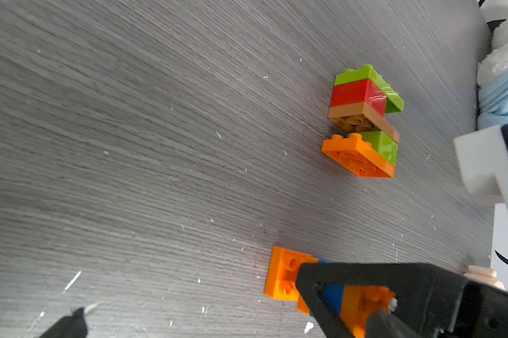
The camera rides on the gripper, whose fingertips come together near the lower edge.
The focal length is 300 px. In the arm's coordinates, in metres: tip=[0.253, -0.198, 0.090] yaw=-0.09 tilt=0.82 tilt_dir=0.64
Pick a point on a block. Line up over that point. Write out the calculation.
Block: pixel (353, 153)
Where the gripper would land: (129, 274)
Offset right in the image ≈ 0.169 m
Offset up in the image ≈ 0.063 m
Image right, in the arm's axes = (cos(yaw), sin(yaw)) = (cos(-0.09), sin(-0.09)) = (0.996, -0.090)
Image up, in the arm's axes = (-sin(yaw), cos(yaw)) = (0.090, 0.996)
Move = offset right × image right + offset up × image up = 0.169 × (0.996, -0.090) + 0.063 × (0.090, 0.996) = (0.174, 0.048) m
Target = tip + move = (0.253, -0.198) + (0.174, 0.048) = (0.427, -0.150) m
Length of the move = √(0.174² + 0.048²) = 0.180 m
Lined up before moving (within 0.02 m)? 0.180 ≥ 0.02, so no
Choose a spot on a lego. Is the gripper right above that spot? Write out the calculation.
Lego: pixel (356, 117)
Where the gripper would land: (129, 274)
Offset right in the image ≈ 0.175 m
Offset up in the image ≈ 0.091 m
Image right, in the arm's axes = (cos(yaw), sin(yaw)) = (cos(-0.09), sin(-0.09)) = (0.996, -0.090)
Image up, in the arm's axes = (-sin(yaw), cos(yaw)) = (0.090, 0.996)
Move = offset right × image right + offset up × image up = 0.175 × (0.996, -0.090) + 0.091 × (0.090, 0.996) = (0.182, 0.075) m
Target = tip + move = (0.253, -0.198) + (0.182, 0.075) = (0.435, -0.123) m
Length of the move = √(0.182² + 0.075²) = 0.197 m
Lined up (within 0.02 m)? 0.197 ≥ 0.02, so no
